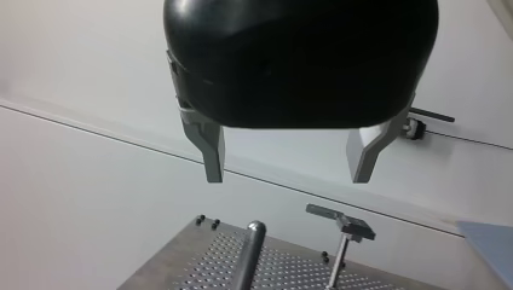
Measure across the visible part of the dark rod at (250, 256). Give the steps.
True size ≈ 1.2 cm
Edges: (239, 253), (258, 259)
Size in the image = √((258 - 239)² + (259 - 253)²) = 20 px
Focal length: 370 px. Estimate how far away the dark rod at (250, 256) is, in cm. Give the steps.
Distance from the camera = focal length × true size / size in the image = 370 × 1.2 / 20 = 22.2 cm
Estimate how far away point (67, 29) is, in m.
1.398
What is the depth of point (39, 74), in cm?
143.9
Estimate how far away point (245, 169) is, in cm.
121.4
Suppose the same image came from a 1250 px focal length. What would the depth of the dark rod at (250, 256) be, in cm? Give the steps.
Distance from the camera = focal length × true size / size in the image = 1250 × 1.2 / 20 = 75.0 cm
